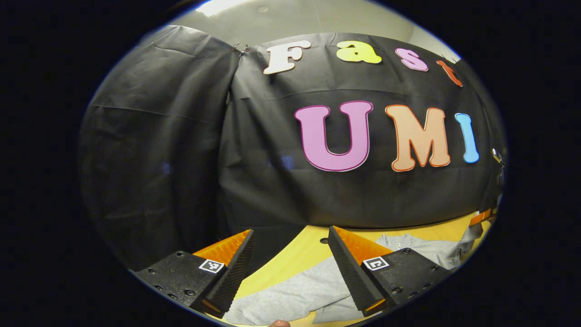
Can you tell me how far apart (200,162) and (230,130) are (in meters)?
0.244

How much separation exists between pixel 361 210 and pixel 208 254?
0.622 meters

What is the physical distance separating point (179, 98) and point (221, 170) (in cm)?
43.6

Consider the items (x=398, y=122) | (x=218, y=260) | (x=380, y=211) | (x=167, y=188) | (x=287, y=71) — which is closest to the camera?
(x=218, y=260)

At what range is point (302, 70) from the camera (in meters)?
0.580

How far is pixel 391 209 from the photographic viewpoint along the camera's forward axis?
506 mm

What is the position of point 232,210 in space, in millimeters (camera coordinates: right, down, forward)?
(-297, 254, 670)

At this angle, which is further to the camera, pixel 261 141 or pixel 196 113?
pixel 261 141

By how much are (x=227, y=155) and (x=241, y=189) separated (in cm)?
20.5

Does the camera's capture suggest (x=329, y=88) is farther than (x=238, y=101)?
No

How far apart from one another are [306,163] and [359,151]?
231mm

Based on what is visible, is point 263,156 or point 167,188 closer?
point 167,188

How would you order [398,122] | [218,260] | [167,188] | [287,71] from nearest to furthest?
1. [218,260]
2. [167,188]
3. [398,122]
4. [287,71]

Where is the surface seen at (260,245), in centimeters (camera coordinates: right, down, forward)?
(-15.8, 48.3, 66.2)

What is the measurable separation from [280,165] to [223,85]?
1.908 feet

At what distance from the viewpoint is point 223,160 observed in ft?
2.180

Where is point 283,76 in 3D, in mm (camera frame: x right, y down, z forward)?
(-32, -520, 611)

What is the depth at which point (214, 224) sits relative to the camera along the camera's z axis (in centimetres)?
59.4

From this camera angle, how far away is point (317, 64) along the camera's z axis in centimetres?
55.3

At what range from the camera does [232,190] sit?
664mm

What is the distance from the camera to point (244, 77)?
659 mm

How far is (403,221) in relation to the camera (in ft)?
1.560

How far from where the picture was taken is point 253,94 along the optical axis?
65.3 centimetres
